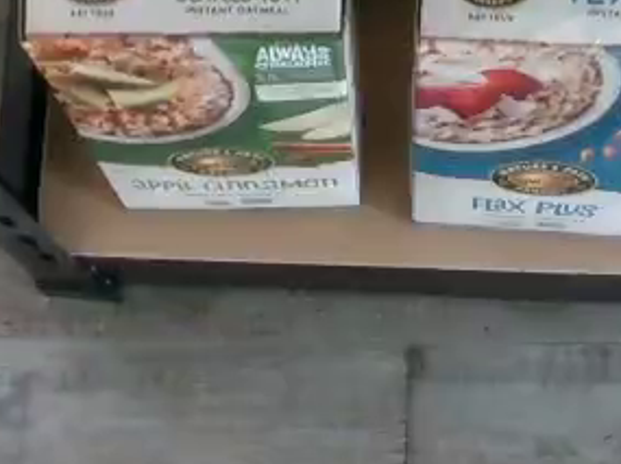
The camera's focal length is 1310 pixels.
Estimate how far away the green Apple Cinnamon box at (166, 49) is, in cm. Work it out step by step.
Physical size ≈ 12.4 cm
Edges: (27, 49), (349, 49)
Size in pixels = 349 − 27 = 322 px
Depth = focal length × physical size ÷ size in pixels = 1310 × 12.4 ÷ 322 = 50.4 cm
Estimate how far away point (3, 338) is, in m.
0.782
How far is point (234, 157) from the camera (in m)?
0.612
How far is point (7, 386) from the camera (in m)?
0.777
